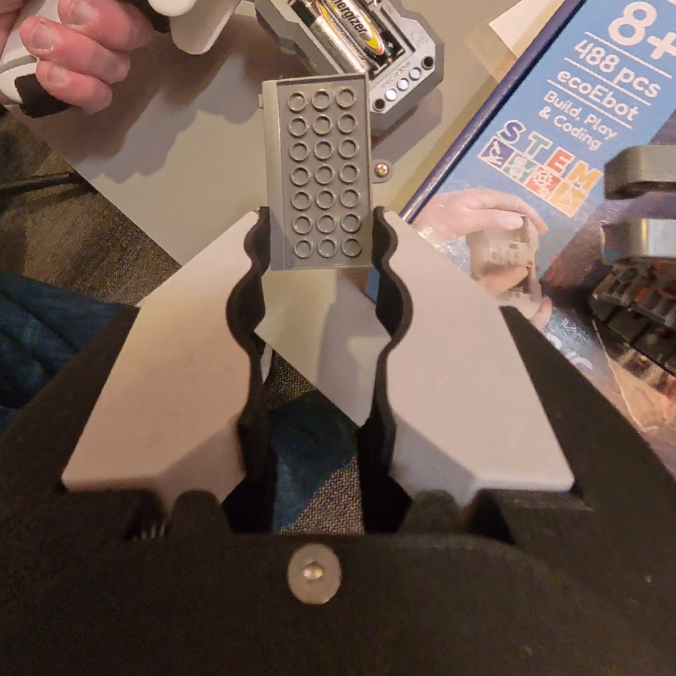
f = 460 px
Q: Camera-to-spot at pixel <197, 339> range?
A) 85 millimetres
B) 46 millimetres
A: A
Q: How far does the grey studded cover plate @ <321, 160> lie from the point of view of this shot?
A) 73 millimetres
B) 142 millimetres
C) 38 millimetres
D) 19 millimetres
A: B
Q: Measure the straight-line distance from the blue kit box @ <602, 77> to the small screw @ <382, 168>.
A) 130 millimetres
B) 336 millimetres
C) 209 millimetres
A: A
